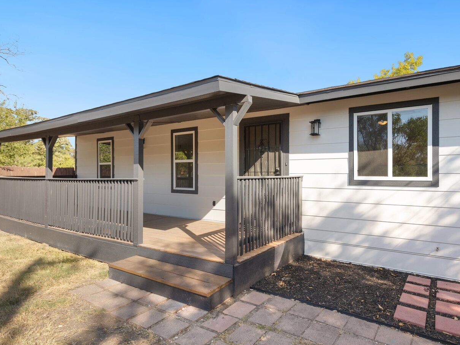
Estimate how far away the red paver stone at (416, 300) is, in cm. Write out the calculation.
Endpoints: (400, 297), (428, 303)
True size ≈ 31.2 cm
Apparent size = √((428 - 400)² + (303 - 297)²) = 29 px
Focal length ≈ 290 px
Distance = focal length × true size / apparent size = 290 × 31.2 / 29 = 312.0 cm
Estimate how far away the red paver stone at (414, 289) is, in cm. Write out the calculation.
Endpoints: (404, 286), (429, 292)
True size ≈ 31.2 cm
Apparent size = √((429 - 404)² + (292 - 286)²) = 26 px
Distance = focal length × true size / apparent size = 290 × 31.2 / 26 = 348.0 cm
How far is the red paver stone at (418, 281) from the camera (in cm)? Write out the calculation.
Endpoints: (407, 278), (430, 283)
True size ≈ 31.2 cm
Apparent size = √((430 - 407)² + (283 - 278)²) = 24 px
Distance = focal length × true size / apparent size = 290 × 31.2 / 24 = 377.0 cm
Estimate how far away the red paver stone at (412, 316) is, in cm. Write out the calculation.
Endpoints: (395, 311), (425, 321)
True size ≈ 31.2 cm
Apparent size = √((425 - 395)² + (321 - 311)²) = 32 px
Distance = focal length × true size / apparent size = 290 × 31.2 / 32 = 282.8 cm
